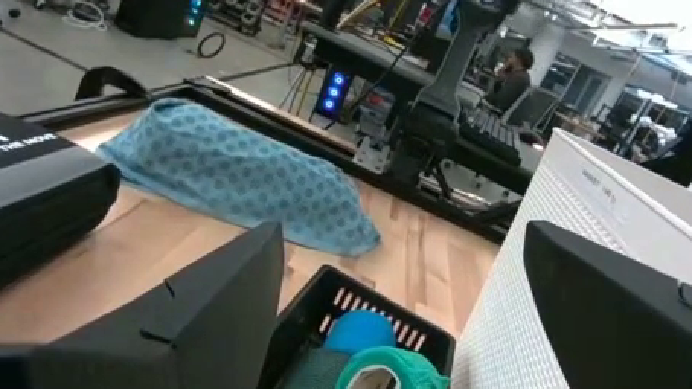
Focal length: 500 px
Operator: how far in front of the tool tip is the cloth seen at (x=185, y=153), along the approach
In inches, please. Format: JSON
Robot: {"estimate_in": 13.8}
Operator: Checking alignment with the cloth seen at (x=185, y=153): does the arm go left or right? Format: JSON
Robot: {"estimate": "left"}
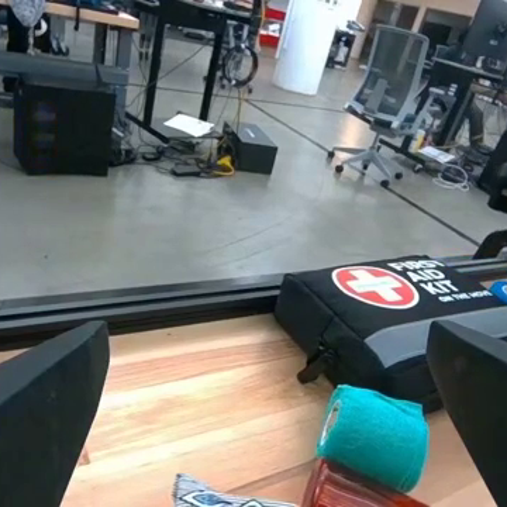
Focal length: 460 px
Operator: how far in front of the tool tip is the green roll, along the approach
In inches, please. Format: JSON
Robot: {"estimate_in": 4.2}
Operator: Checking alignment with the green roll: does the arm go left or right? Format: JSON
Robot: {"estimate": "right"}
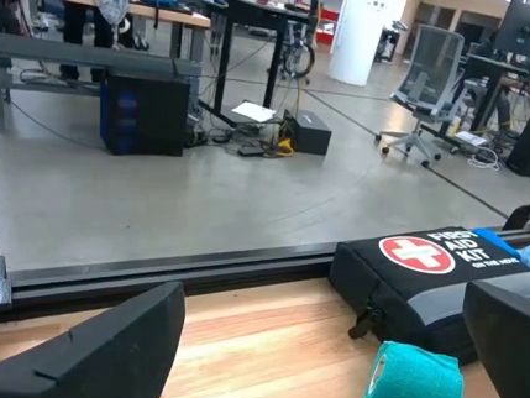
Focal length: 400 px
Operator: how far in front of the tool tip is the teal roll, along the approach
In inches, please. Format: JSON
Robot: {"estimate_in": 4.1}
Operator: Checking alignment with the teal roll: does the arm go left or right? Format: JSON
Robot: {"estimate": "right"}
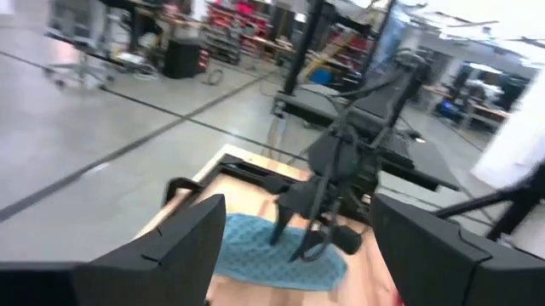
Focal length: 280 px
Operator: how far in front of the tool tip is the teal cloth seen at (x=252, y=262), along the approach
In inches, please. Format: JSON
Robot: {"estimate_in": 11.1}
Operator: Checking alignment with the teal cloth seen at (x=252, y=262): does the arm go left or right? Format: JSON
Robot: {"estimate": "left"}
